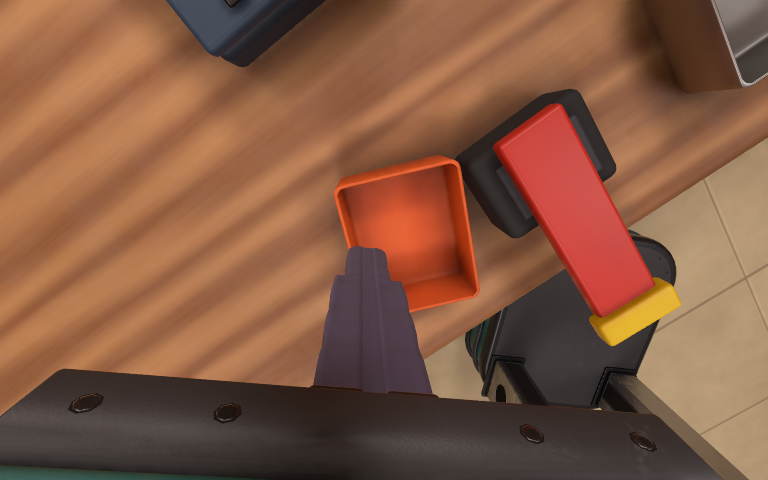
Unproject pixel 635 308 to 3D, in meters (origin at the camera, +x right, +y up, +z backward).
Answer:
(0.202, -0.055, -0.287)

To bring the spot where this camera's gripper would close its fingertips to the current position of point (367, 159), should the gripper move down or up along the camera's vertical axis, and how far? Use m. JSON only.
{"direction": "up", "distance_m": 0.088}

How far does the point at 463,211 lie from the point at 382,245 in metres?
0.09

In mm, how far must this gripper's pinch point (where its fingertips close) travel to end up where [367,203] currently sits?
132

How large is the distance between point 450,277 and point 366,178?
0.14 m

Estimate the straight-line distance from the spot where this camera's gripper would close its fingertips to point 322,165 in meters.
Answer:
0.15

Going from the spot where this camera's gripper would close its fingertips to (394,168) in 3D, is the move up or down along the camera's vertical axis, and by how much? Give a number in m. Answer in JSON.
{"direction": "up", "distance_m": 0.075}

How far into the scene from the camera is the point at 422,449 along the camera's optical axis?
6.3cm

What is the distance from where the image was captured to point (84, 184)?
313mm

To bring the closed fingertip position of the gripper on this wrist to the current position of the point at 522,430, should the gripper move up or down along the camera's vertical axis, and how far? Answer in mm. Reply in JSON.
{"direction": "down", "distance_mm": 22}

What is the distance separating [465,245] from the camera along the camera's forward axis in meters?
0.31

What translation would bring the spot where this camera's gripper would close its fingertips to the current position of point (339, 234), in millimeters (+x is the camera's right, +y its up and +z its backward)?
(-31, 21, -132)

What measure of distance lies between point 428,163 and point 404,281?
128 mm

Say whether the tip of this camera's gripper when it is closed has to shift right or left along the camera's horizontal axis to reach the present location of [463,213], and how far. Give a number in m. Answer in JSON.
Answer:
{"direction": "right", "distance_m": 0.075}

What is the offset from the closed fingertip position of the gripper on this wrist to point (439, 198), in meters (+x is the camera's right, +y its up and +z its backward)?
(0.063, 0.054, -0.124)

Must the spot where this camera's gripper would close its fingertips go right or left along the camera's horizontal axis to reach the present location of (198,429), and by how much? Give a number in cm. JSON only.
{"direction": "left", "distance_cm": 2.1}

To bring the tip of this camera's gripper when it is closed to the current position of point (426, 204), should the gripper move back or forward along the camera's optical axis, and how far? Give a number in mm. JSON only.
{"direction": "forward", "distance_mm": 125}

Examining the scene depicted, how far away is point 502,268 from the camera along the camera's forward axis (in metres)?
0.36

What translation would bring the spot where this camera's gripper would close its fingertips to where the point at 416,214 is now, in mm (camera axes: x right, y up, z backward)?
(42, 39, -128)

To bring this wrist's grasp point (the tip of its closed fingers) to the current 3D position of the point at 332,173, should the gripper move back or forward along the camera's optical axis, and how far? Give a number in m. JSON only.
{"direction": "forward", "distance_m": 0.115}
